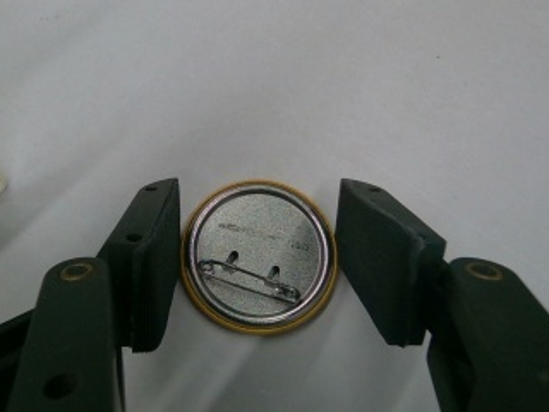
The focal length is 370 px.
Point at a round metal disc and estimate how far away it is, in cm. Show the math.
Location: (258, 249)
Edges: (259, 181), (259, 333)
Apparent span = 333 - 181 = 152 px
Actual span ~ 4.5 cm
Depth = focal length * actual span / apparent span = 370 * 4.5 / 152 = 11.0 cm
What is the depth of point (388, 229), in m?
0.077
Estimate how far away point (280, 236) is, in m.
0.110
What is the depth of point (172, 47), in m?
0.136
